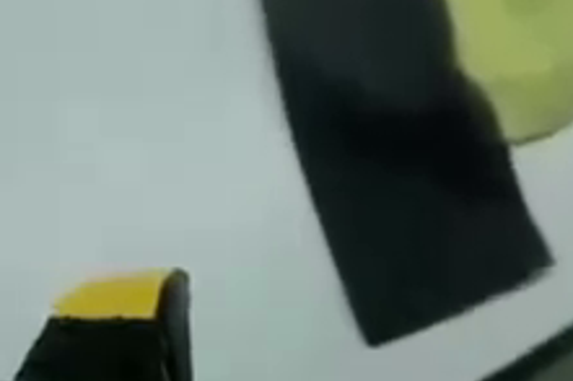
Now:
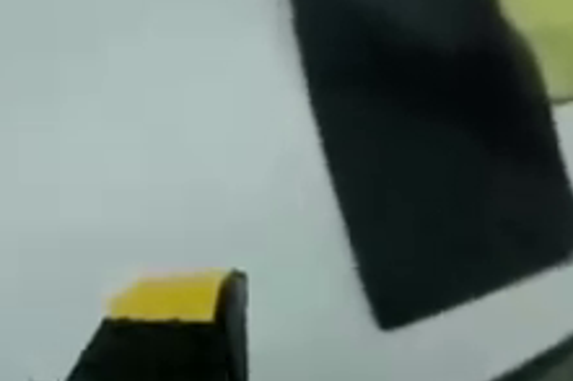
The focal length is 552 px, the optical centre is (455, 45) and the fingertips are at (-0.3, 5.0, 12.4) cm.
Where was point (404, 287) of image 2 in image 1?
[386, 308]
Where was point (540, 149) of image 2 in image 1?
[499, 187]
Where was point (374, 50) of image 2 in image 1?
[345, 116]
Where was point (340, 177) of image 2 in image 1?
[324, 213]
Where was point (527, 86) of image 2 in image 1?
[485, 133]
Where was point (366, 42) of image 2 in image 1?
[340, 105]
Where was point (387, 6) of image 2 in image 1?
[355, 75]
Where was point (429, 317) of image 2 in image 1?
[410, 334]
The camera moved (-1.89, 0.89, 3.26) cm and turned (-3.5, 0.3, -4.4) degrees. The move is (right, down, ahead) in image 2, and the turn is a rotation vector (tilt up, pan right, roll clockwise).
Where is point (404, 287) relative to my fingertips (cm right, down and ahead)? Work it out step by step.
Match in image 1: (386, 308)
Lens distortion: too large to triangulate
Estimated depth ≈ 16.9 cm
Right of the camera ≈ -1.7 cm
Down from the camera ≈ 8.0 cm
From the fingertips = (right, down, depth) - fingertips = (-1.7, 8.0, 16.9) - (-0.3, 5.0, 12.4) = (-1.4, 3.0, 4.5) cm
Between the fingers? no
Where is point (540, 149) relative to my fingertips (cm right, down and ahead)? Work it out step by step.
Match in image 1: (499, 187)
Lens distortion: small
Without the rotation = (499, 187) rotated by (3.5, -0.3, 4.4) degrees = (486, 154)
Parallax in x = 486 - 540 = -54 px
Pixels from centre = 486 - 455 = 31 px
Depth = (focal length × move right - pixels from centre × move ahead) / parallax = (552 × (-1.89) - 31 × 3.26) / (-54) = (-1043.28 - 101.06) / (-54) = -1144.34 / (-54) = 21.2 cm
Right of the camera = (x - centre x) × depth / focal length = (540 - 455) × 21.2 / 552 = 3.3 cm
Down from the camera = (y - centre y) × depth / focal length = (149 - 45) × 21.2 / 552 = 4.0 cm
From the fingertips = (right, down, depth) - fingertips = (3.3, 4.0, 21.2) - (-0.3, 5.0, 12.4) = (3.6, -1.0, 8.8) cm
Between the fingers? no
